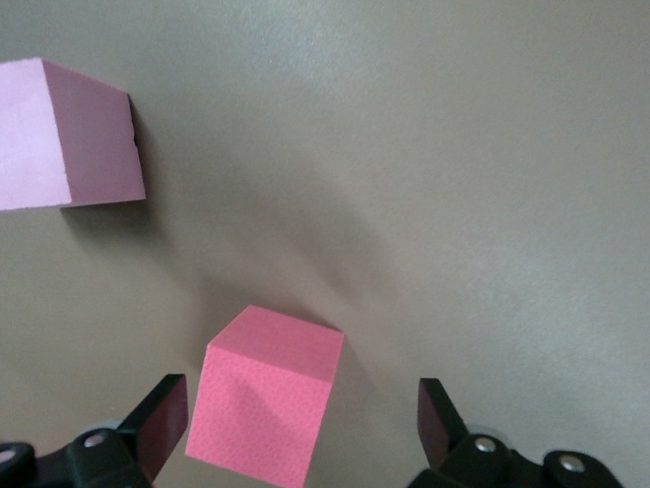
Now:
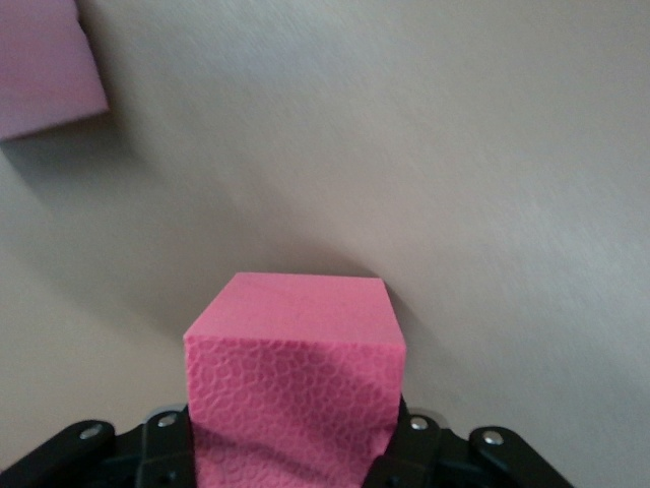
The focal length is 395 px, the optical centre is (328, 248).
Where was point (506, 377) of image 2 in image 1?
[404, 415]
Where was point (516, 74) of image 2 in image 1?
[424, 216]
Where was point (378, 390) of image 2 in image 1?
[302, 419]
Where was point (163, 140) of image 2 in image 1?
[181, 223]
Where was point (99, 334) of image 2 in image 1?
[114, 353]
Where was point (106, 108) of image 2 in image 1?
[143, 197]
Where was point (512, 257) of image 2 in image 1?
[413, 334]
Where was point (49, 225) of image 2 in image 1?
[88, 270]
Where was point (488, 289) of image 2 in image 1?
[396, 353]
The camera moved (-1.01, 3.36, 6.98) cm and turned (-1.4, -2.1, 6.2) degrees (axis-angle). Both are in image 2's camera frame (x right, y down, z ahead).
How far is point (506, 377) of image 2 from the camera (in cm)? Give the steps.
Same point in image 1: (404, 415)
Lens distortion: small
Corrected for the turn = (404, 415) rotated by (1.4, 2.1, -6.2) degrees = (435, 395)
Disparity in x = 435 - 506 = -71 px
Pixels from centre = 435 - 328 = 107 px
Depth = (focal length · move right - pixels from centre · move ahead) / disparity = (395 · (-1.01) - 107 · 6.98) / (-71) = (-398.95 - 746.86) / (-71) = -1145.81 / (-71) = 16.1 cm
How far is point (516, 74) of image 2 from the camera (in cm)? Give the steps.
Same point in image 1: (424, 216)
Lens distortion: small
Corrected for the turn = (424, 216) rotated by (1.4, 2.1, -6.2) degrees = (435, 195)
Disparity in y = 195 - 74 = 121 px
Pixels from centre = 195 - 248 = -53 px
Depth = (focal length · move down - pixels from centre · move ahead) / disparity = (395 · 3.36 - (-53) · 6.98) / 121 = (1327.2 - (-369.94)) / 121 = 1697.14 / 121 = 14.0 cm
